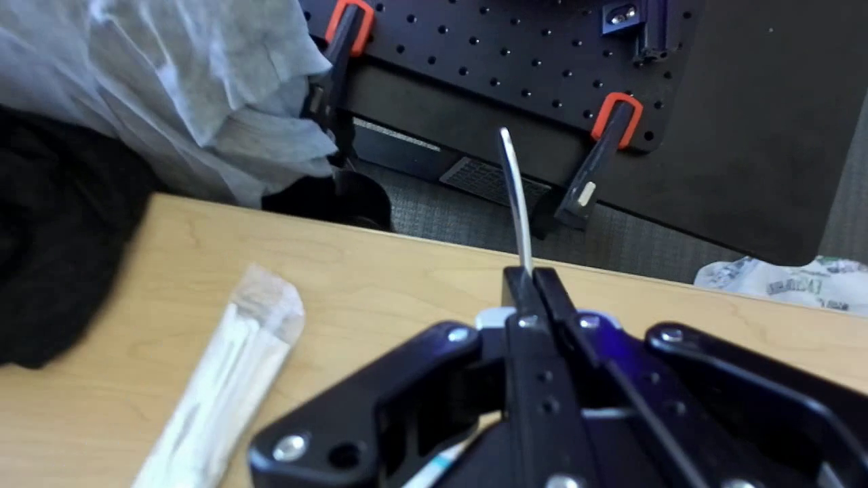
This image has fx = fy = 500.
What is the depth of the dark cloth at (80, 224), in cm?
34.5
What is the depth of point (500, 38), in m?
0.386
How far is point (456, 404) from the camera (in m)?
0.123
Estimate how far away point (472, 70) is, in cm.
38.5
